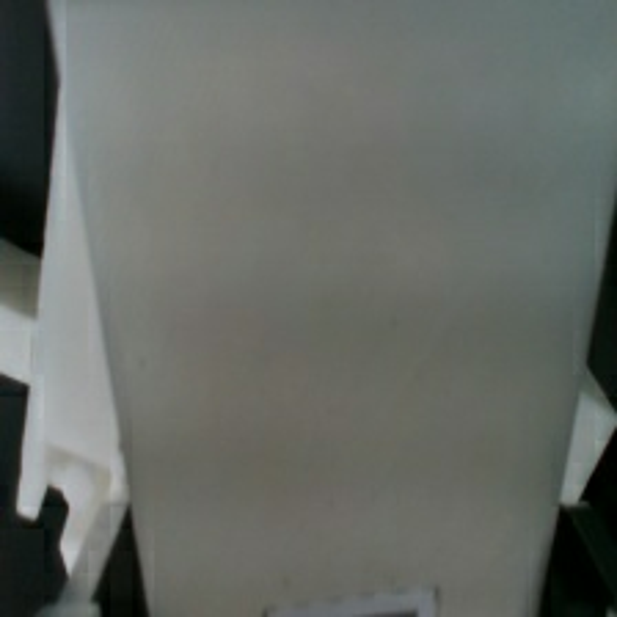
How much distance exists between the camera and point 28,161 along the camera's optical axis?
20.0 centimetres

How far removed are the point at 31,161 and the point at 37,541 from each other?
0.13 m

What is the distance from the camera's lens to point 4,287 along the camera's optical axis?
0.20m

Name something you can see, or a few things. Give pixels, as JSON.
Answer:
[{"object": "cabinet", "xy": [331, 304]}]

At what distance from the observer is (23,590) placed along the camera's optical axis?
26.5cm

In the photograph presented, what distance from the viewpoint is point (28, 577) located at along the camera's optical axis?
0.26 m

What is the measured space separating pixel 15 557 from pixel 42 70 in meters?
0.17

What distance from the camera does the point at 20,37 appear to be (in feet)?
0.61

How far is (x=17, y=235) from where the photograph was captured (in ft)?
0.68

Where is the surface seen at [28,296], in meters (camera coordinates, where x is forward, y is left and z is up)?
(0.207, 0.135, 0.002)

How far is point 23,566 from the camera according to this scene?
0.26 m

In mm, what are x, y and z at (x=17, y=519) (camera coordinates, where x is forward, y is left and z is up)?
(250, 169, -70)

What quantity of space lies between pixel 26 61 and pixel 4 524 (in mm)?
153

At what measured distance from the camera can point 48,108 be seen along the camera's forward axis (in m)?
0.20
